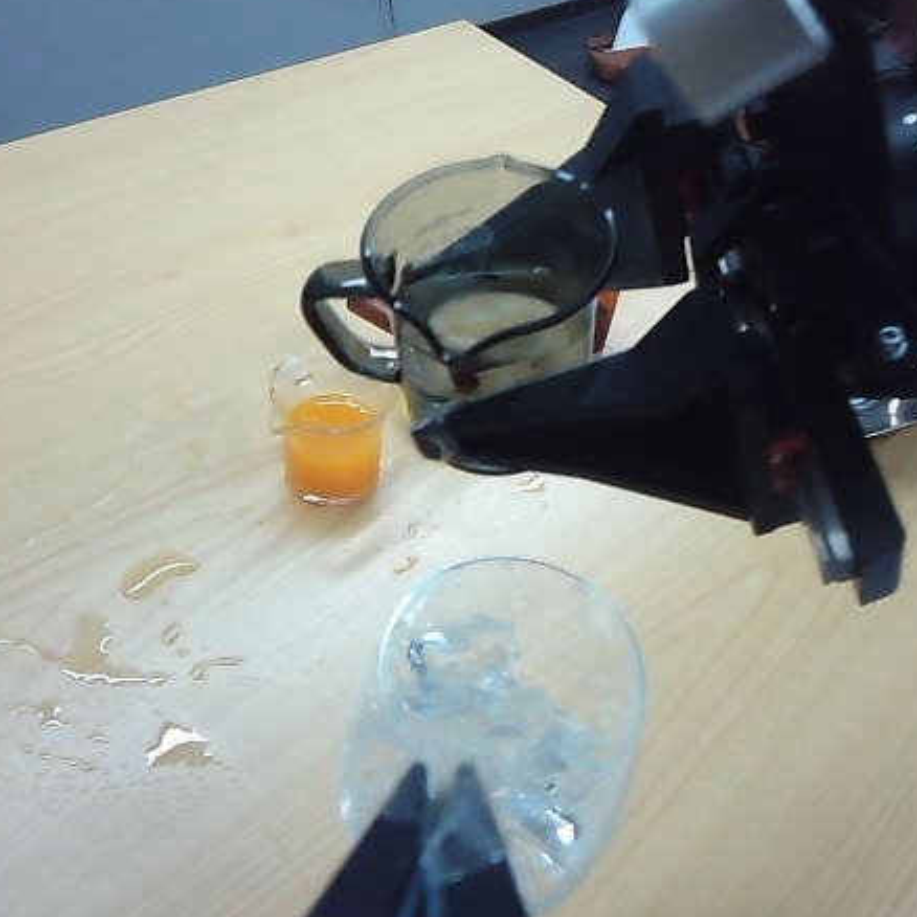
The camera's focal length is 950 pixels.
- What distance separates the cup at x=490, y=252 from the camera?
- Around 243 mm
